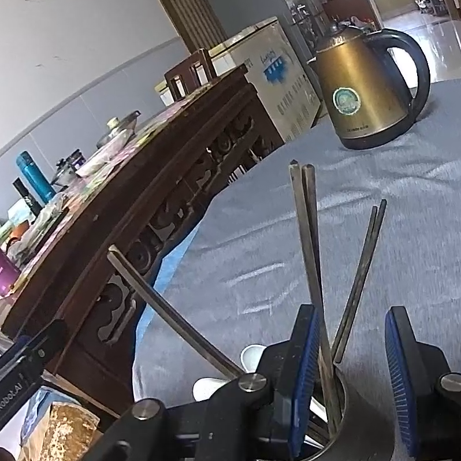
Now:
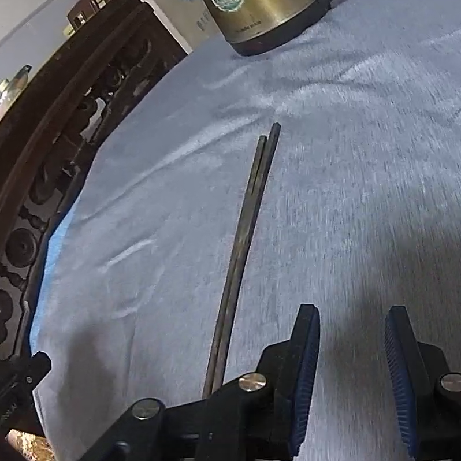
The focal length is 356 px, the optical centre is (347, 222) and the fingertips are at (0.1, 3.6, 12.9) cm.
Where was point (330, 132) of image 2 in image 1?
[420, 208]
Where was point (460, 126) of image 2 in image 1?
out of view
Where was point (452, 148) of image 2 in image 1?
out of view
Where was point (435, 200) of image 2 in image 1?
out of view
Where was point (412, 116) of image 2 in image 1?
out of view
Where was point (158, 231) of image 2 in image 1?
[289, 260]
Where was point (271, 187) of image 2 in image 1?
[382, 238]
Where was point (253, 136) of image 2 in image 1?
[367, 205]
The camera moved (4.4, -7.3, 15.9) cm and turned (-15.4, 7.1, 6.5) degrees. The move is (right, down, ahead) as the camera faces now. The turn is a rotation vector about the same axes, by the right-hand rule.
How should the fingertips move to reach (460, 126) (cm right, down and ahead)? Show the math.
Match in image 1: out of view, so can't triangulate
Depth by eye ~ 23.1 cm
Right of the camera ~ 7.8 cm
Down from the camera ~ -6.6 cm
Offset = (right, down, depth) - fingertips = (7.8, -6.6, 23.1) - (0.1, 3.6, 12.9) = (7.7, -10.2, 10.2) cm
Is that point where the fingertips would close? no
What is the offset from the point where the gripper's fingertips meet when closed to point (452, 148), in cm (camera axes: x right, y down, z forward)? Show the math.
Match in image 1: out of view, so can't triangulate
Depth by eye ~ 22.4 cm
Right of the camera ~ 6.9 cm
Down from the camera ~ -4.9 cm
Offset = (right, down, depth) - fingertips = (6.9, -4.9, 22.4) - (0.1, 3.6, 12.9) = (6.8, -8.5, 9.5) cm
Is that point where the fingertips would close? no
